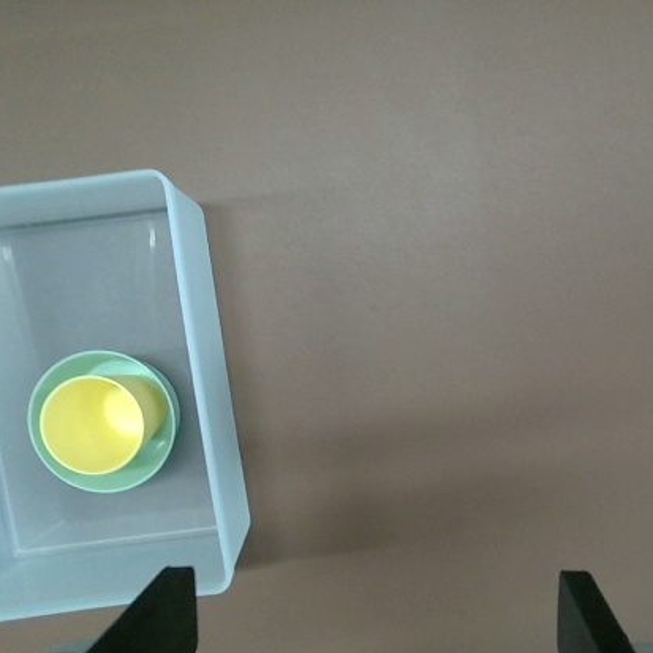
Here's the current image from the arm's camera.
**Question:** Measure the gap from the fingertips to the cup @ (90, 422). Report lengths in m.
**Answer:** around 0.408 m

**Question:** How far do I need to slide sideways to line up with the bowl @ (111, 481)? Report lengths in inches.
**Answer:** left by 9.7 in

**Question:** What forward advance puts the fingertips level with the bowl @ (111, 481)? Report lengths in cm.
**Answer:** around 33.9 cm

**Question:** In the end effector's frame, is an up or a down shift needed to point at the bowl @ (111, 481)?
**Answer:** down

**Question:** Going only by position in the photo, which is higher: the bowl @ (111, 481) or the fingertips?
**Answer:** the bowl @ (111, 481)

